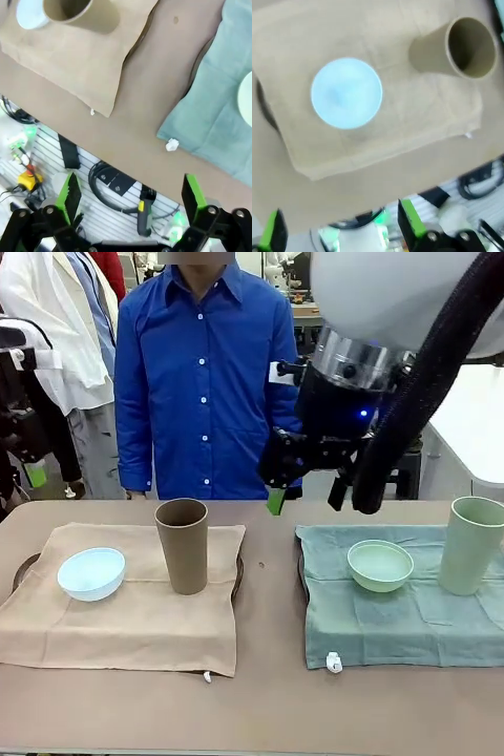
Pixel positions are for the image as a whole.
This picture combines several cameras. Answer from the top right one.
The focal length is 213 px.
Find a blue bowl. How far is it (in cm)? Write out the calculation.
Pixel: (346, 93)
Edge pixels: (321, 118), (372, 67)
Apparent size = sqrt((372 - 321)**2 + (118 - 67)**2) = 72 px
Real size ~ 11.7 cm
Distance = focal length * real size / apparent size = 213 * 11.7 / 72 = 34.6 cm
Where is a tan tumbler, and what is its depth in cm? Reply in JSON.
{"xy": [458, 47], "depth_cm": 30.0}
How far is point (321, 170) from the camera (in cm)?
42.6
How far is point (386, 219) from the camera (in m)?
0.645
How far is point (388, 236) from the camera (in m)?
0.647
